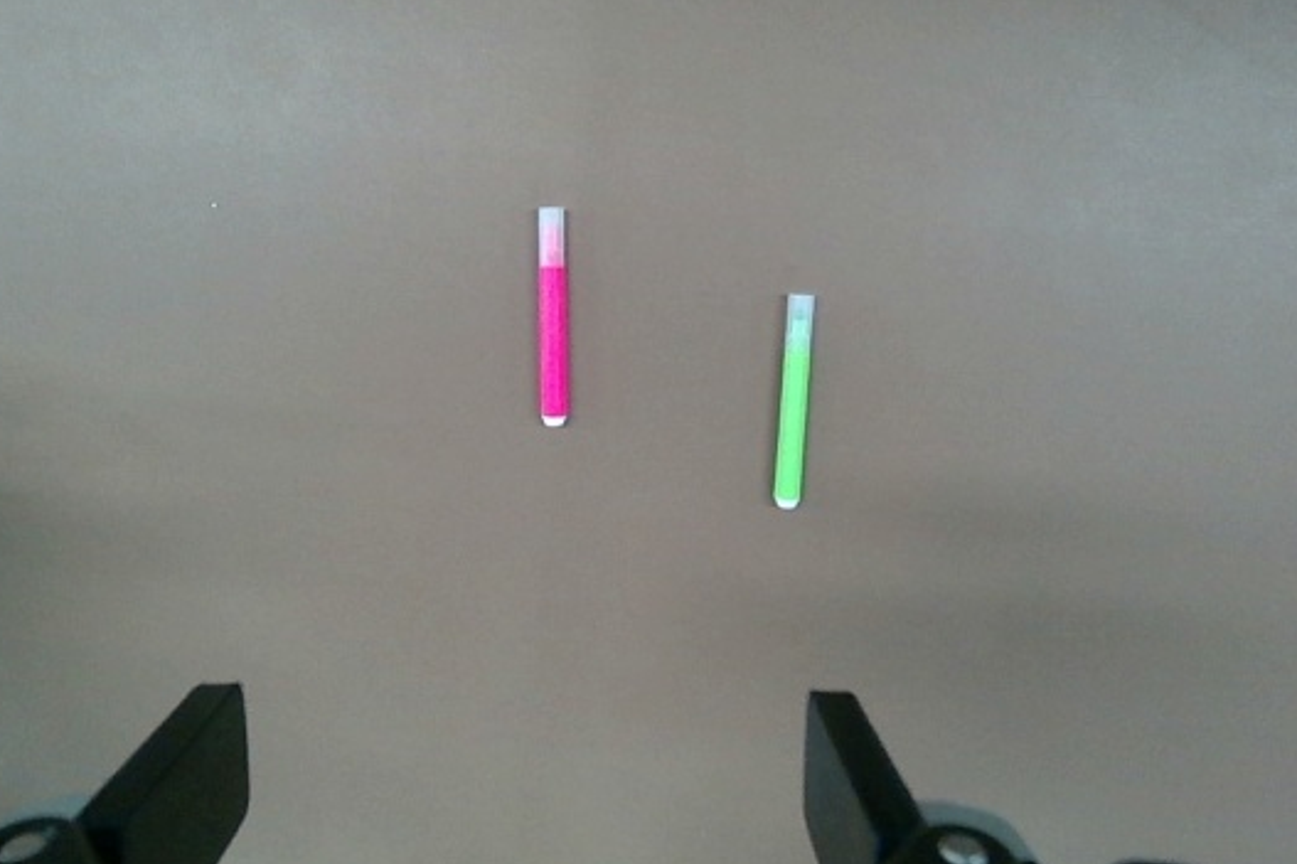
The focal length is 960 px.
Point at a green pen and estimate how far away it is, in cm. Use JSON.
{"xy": [798, 313], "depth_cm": 57.7}
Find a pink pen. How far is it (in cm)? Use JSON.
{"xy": [552, 217], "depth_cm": 57.5}
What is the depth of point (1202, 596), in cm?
59.6
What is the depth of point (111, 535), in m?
0.617
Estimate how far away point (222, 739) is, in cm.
14.2
